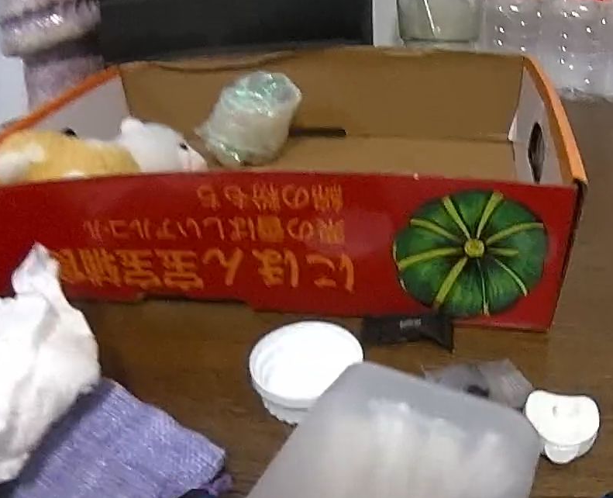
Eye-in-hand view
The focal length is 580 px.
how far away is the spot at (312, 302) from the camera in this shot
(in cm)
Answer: 24.3 cm or so.
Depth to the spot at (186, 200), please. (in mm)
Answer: 227 mm from the camera.
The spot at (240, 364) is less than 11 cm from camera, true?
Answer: no
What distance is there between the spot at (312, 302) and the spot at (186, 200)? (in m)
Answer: Somewhere around 0.068 m.
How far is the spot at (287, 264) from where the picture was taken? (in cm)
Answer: That's 23.4 cm.
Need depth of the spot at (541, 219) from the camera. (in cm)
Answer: It's about 19.5 cm away.
